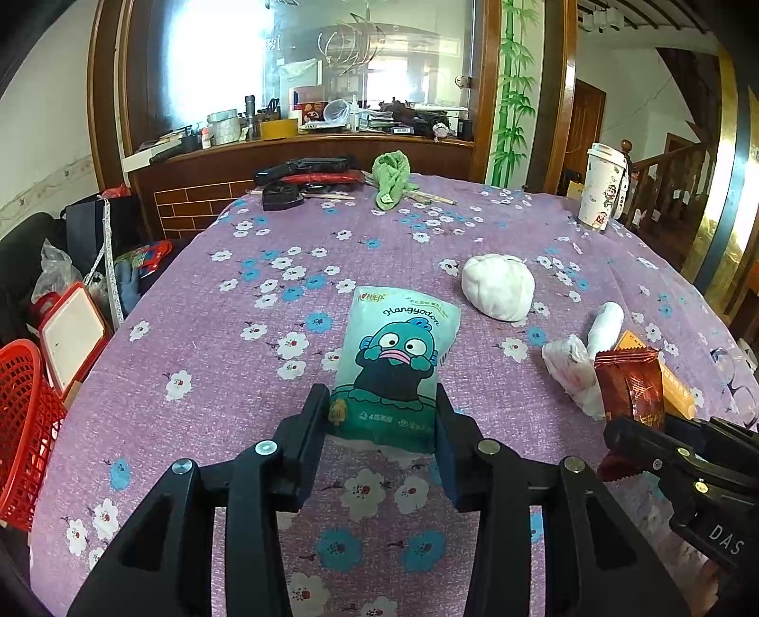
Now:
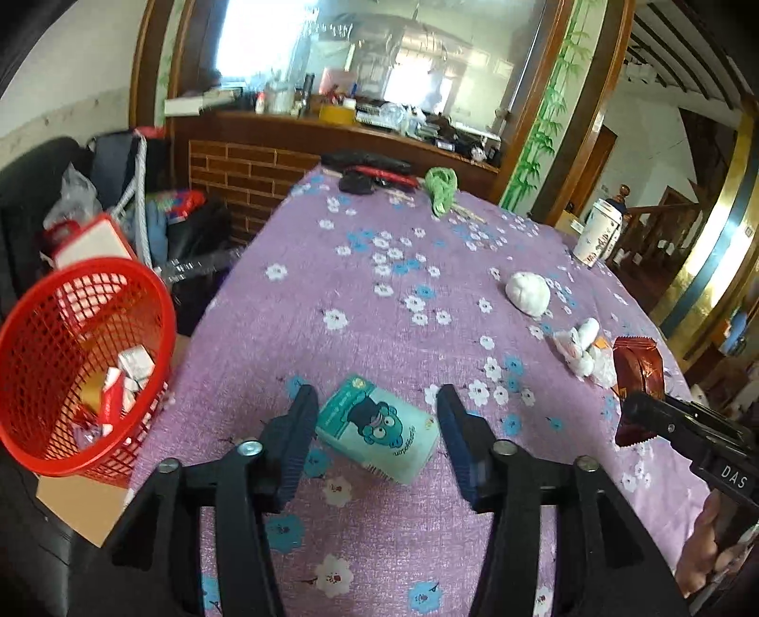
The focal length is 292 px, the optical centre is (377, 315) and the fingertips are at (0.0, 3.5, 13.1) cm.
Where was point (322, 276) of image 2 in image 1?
[186, 326]
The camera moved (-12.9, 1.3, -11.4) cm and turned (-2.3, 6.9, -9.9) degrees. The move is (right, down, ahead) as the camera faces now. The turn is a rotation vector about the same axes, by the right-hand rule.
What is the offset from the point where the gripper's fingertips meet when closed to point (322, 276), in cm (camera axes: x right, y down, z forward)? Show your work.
Same point in image 1: (186, 326)
Lens distortion: too large to triangulate
Estimated depth: about 30.7 cm
Right of the camera: about -5.9 cm
Down from the camera: about -4.2 cm
Offset = (right, down, depth) - fingertips = (-5.9, -4.2, 30.7) - (0.0, 3.5, 13.1) = (-5.9, -7.7, 17.6) cm
Between the fingers? no
